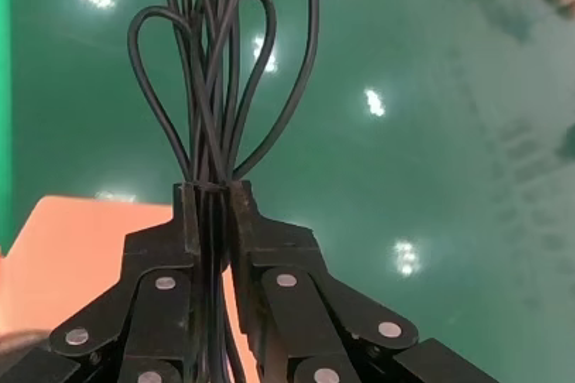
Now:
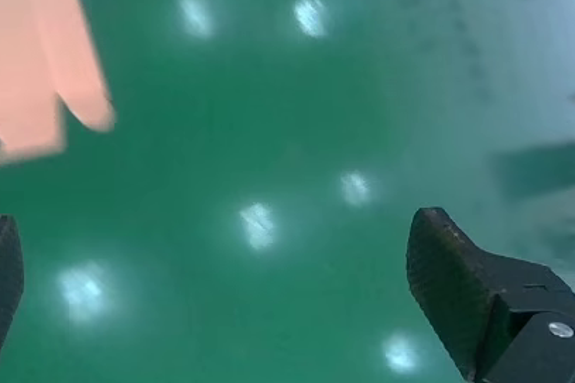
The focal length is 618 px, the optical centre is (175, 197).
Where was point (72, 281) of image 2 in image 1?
out of view
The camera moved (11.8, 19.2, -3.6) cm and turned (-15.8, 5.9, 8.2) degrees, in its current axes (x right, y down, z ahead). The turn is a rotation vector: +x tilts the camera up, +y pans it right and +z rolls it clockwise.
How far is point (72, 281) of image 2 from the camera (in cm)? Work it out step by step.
Same point in image 1: out of view, so can't triangulate
Depth by eye ≈ 57.1 cm
